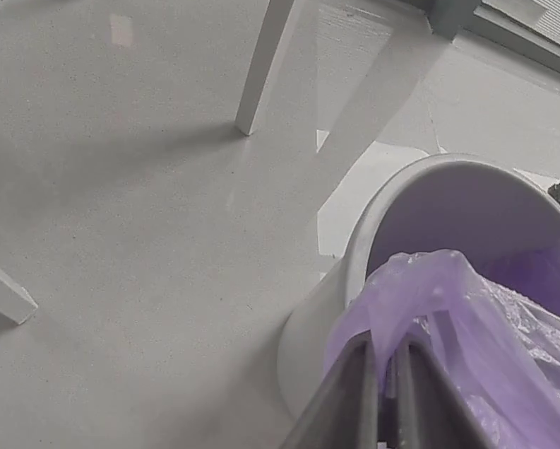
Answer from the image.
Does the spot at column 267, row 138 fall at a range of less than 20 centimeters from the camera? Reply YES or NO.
NO
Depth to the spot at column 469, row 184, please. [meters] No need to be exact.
Approximately 0.24 meters.
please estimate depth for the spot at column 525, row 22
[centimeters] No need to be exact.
The depth is 80 centimeters.
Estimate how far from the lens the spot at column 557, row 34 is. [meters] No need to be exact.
Around 0.81 meters.
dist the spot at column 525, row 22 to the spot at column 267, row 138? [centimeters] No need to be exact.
~91 centimeters
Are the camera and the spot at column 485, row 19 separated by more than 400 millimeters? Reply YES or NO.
YES
